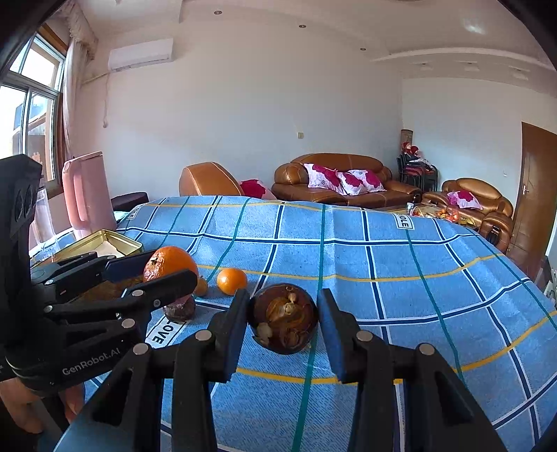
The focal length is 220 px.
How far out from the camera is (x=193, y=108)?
2.118 m

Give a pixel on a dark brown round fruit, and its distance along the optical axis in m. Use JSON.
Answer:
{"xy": [283, 318], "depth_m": 0.100}

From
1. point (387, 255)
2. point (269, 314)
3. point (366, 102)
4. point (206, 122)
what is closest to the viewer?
point (269, 314)

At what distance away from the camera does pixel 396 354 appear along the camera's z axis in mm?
62

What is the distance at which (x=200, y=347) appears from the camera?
2.66 inches

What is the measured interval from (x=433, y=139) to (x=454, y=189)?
116.1cm

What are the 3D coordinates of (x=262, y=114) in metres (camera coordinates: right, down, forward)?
(-0.212, -1.434, 2.503)

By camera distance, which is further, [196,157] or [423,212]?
[196,157]

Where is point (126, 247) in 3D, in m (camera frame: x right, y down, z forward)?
(-0.277, 0.034, 0.321)

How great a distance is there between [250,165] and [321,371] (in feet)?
8.849

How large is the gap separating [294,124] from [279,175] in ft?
2.532

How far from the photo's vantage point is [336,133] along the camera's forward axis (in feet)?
9.957

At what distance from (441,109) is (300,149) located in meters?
2.977

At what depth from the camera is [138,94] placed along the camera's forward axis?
5.729 feet

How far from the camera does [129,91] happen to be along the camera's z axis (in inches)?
65.82

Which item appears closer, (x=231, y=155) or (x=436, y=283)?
(x=436, y=283)

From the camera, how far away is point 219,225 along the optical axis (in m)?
0.407

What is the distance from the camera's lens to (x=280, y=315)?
101 mm
